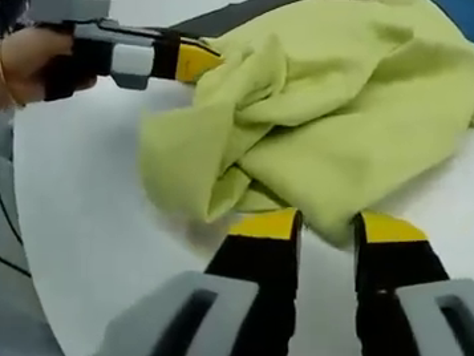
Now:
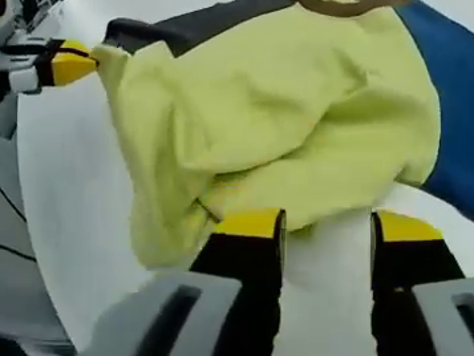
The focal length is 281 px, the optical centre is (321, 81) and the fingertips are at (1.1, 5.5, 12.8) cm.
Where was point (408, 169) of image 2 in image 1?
out of view
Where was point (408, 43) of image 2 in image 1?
[435, 10]
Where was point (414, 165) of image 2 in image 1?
out of view
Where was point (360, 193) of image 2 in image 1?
[433, 140]
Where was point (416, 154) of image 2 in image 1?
out of view
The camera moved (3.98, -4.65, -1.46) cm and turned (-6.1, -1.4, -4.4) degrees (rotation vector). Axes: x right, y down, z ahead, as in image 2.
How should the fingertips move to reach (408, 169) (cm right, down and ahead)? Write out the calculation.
Match in image 1: out of view, so can't triangulate
Depth by eye ≈ 16.5 cm
Right of the camera ≈ 5.4 cm
Down from the camera ≈ 5.5 cm
From the fingertips = (right, down, depth) - fingertips = (5.4, 5.5, 16.5) - (1.1, 5.5, 12.8) = (4.3, 0.0, 3.7) cm
Between the fingers? no
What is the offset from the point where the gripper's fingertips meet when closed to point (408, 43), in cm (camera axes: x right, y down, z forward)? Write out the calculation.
Match in image 1: (435, 10)
Lens distortion: noticeable, but triangulation still works here
With the camera's turn undone = (435, 10) rotated by (6.1, 1.4, 4.4) degrees = (453, -14)
Shift in y = -14 - 43 = -57 px
Pixels from centre = -14 - 81 = -95 px
Depth = (focal length · move down - pixels from centre · move ahead) / shift = (281 · (-4.65) - (-95) · (-1.46)) / (-57) = (-1306.65 - 138.7) / (-57) = -1445.35 / (-57) = 25.4 cm
Right of the camera ≈ 8.1 cm
Down from the camera ≈ -3.6 cm
From the fingertips = (right, down, depth) - fingertips = (8.1, -3.6, 25.4) - (1.1, 5.5, 12.8) = (7.0, -9.1, 12.6) cm
Between the fingers? no
